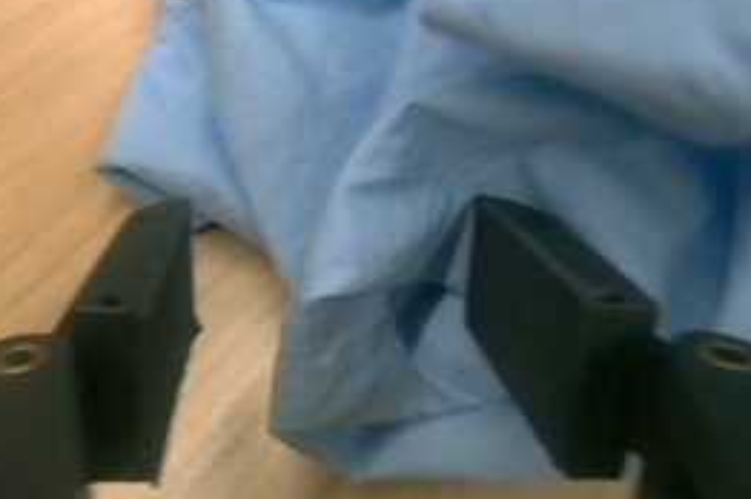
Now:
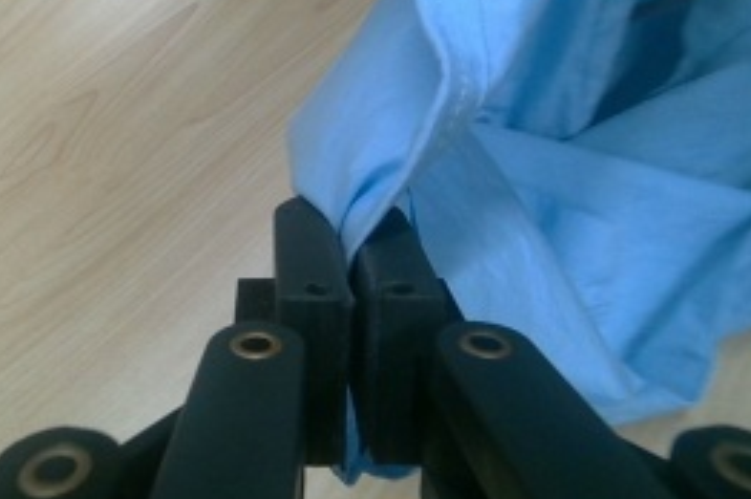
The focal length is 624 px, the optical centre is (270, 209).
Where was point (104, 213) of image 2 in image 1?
out of view
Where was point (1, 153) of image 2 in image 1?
out of view
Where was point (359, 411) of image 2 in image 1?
on the gripper
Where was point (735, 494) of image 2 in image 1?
on the gripper
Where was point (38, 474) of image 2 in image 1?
on the gripper
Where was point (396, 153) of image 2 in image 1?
moved
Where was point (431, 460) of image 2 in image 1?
on the gripper
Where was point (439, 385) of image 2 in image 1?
on the gripper
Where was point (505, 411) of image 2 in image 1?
on the gripper
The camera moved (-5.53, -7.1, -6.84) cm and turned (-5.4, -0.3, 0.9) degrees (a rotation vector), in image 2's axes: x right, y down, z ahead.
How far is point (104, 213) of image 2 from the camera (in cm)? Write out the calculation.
Match in image 1: out of view, so can't triangulate
Depth by eye: about 27.3 cm
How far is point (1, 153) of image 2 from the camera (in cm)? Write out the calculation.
Match in image 1: out of view, so can't triangulate
Depth by eye: about 29.1 cm
